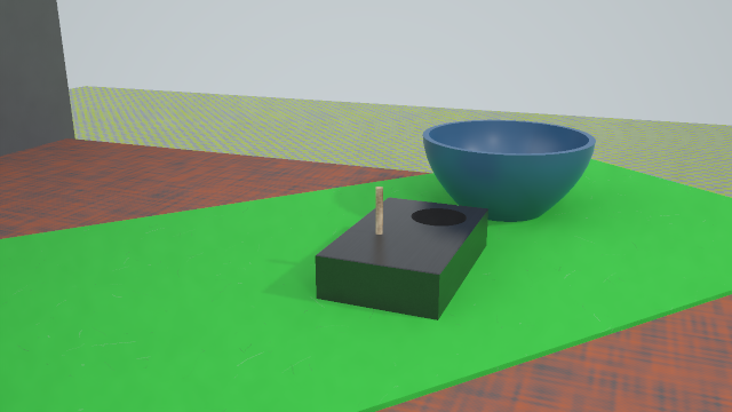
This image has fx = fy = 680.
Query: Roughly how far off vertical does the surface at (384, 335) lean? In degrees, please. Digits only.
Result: 90
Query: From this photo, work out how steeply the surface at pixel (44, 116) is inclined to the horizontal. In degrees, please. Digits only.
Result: 90
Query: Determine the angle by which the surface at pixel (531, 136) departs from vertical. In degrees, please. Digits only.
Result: 14
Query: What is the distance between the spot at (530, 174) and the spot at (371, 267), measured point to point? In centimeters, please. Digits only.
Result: 16.5
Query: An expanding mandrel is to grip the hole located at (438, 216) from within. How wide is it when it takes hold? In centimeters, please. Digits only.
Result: 3.7
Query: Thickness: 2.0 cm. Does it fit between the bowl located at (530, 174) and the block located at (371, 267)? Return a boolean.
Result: True
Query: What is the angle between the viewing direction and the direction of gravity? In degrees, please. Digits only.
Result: 72
